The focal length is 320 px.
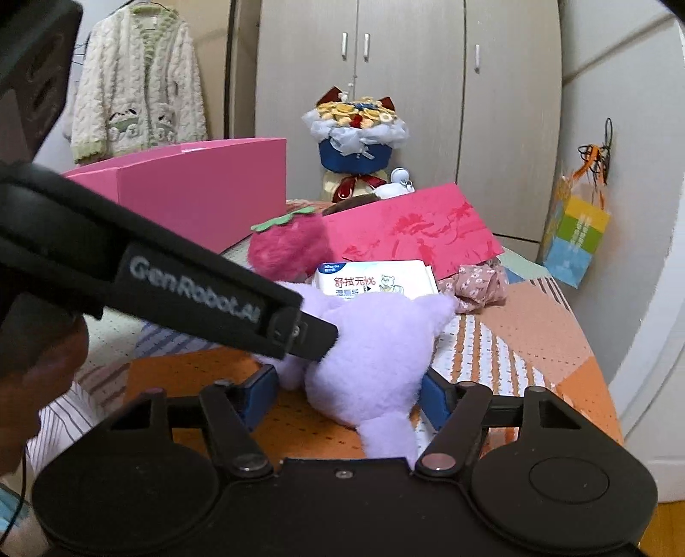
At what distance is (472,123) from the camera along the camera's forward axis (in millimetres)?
837

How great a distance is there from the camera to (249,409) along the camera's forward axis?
0.10 metres

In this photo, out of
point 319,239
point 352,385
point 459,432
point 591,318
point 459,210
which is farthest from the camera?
point 591,318

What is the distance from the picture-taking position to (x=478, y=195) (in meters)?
0.94

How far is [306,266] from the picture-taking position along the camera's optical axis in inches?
8.29

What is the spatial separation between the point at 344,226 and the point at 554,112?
1.01 metres

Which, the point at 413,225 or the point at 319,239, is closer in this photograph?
the point at 319,239

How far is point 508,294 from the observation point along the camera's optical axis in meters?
0.27

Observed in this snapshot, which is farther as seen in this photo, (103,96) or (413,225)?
(103,96)

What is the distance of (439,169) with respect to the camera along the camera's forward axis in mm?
936

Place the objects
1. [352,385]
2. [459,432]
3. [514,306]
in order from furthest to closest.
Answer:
[514,306] > [352,385] > [459,432]

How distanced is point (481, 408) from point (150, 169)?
0.808 ft

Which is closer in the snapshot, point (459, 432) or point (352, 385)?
point (459, 432)

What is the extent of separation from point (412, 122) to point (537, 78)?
18.65 inches

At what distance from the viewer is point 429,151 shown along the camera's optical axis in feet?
3.00

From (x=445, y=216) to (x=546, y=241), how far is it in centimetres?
59.3

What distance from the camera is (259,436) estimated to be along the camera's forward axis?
13.1 cm

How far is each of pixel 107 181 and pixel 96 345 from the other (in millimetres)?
113

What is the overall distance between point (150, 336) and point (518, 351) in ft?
0.83

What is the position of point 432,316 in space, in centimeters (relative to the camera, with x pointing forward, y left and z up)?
(15.3, -4.4, -0.9)

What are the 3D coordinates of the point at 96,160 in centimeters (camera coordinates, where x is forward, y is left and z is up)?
(74.0, 81.0, 45.2)

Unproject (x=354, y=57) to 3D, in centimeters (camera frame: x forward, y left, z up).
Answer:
(80.9, -3.7, 77.2)

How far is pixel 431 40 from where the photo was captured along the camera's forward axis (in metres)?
0.73
